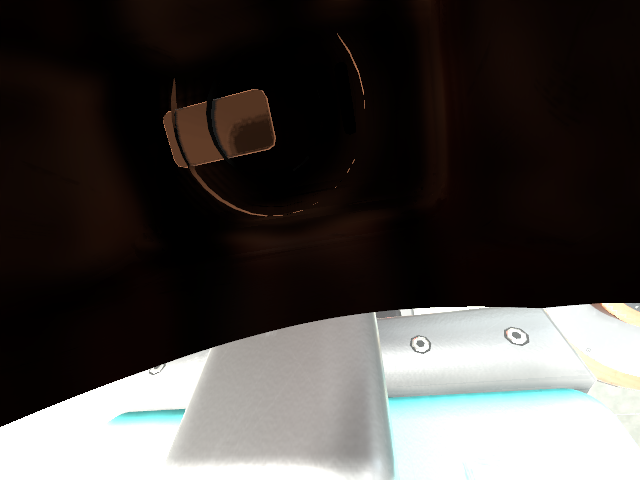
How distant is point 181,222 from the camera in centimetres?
6.6

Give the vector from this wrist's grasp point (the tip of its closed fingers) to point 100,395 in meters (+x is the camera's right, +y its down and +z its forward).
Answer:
(-0.281, 0.202, 0.184)

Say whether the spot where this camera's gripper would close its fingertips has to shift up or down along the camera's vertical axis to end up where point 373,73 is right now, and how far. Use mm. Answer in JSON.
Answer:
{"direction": "up", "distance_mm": 23}

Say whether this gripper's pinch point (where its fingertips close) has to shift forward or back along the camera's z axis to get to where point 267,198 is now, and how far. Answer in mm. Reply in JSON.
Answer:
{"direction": "back", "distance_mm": 96}

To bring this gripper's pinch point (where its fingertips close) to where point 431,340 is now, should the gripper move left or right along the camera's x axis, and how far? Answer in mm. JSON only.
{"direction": "right", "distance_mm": 18}

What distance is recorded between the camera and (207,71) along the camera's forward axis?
5.6 cm

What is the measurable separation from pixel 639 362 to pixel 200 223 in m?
0.908

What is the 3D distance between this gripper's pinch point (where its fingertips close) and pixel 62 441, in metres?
0.388

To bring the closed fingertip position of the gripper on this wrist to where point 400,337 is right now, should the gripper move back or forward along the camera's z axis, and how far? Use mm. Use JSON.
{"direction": "back", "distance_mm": 91}

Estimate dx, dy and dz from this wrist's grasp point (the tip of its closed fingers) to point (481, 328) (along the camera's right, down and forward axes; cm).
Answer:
(2.9, 3.0, -9.4)

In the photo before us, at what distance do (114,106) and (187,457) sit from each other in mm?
67

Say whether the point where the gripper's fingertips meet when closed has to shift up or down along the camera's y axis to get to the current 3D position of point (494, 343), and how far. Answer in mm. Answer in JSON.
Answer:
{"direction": "down", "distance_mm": 32}

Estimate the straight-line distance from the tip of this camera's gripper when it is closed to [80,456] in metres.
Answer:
0.405

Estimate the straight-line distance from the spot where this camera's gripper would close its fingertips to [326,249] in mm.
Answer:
116

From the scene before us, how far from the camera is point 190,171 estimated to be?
0.063 meters

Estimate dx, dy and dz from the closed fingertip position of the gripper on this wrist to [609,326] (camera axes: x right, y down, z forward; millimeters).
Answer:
(604, 192, 425)

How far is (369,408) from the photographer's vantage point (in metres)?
0.037

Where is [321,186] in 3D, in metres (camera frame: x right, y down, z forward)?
(0.000, -0.012, 0.060)

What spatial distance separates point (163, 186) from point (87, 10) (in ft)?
0.106

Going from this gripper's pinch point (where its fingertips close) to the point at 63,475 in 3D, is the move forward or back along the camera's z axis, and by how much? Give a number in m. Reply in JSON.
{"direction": "forward", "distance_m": 0.133}
